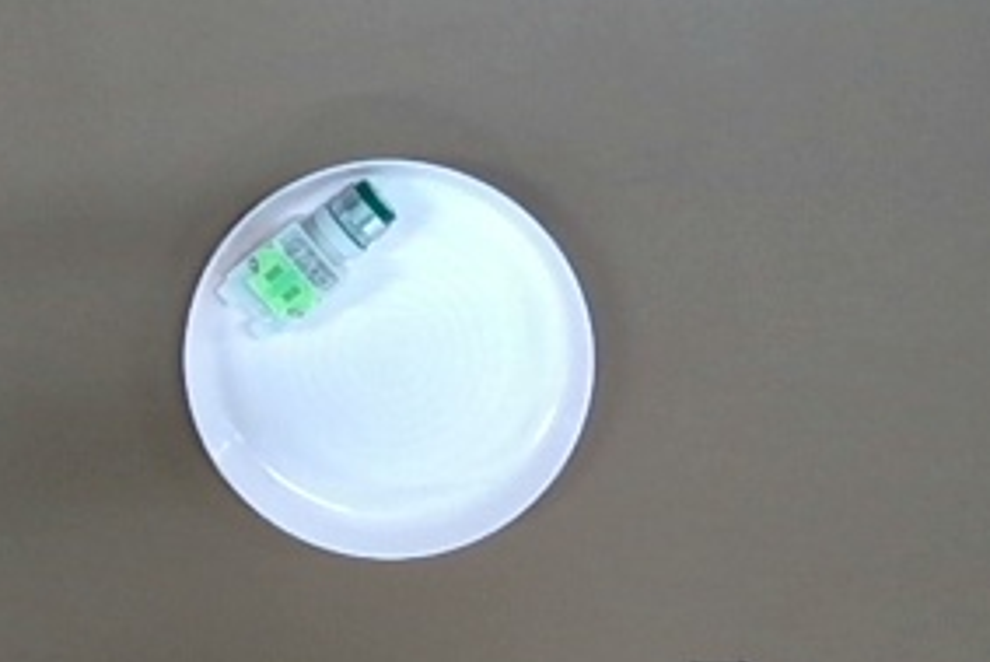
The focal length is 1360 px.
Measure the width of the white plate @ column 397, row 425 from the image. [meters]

I'd say 0.184 meters.

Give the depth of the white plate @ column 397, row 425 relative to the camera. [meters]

The white plate @ column 397, row 425 sits about 0.627 meters away.

